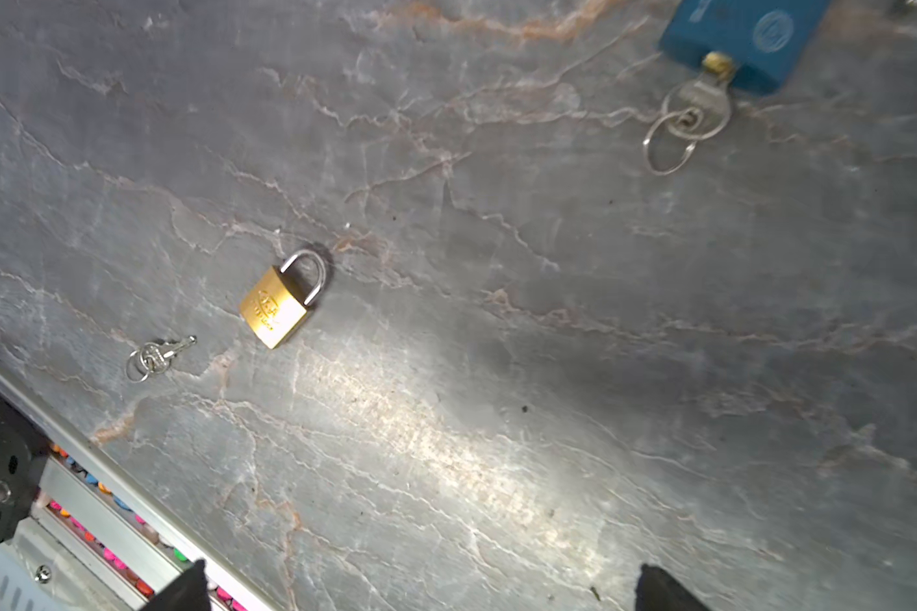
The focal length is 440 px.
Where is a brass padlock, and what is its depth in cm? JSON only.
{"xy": [274, 310], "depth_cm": 18.6}
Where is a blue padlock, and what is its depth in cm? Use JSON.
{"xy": [750, 12], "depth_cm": 12.9}
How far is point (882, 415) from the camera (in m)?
0.141
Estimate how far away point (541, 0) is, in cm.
15.7
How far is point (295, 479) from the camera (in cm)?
20.4
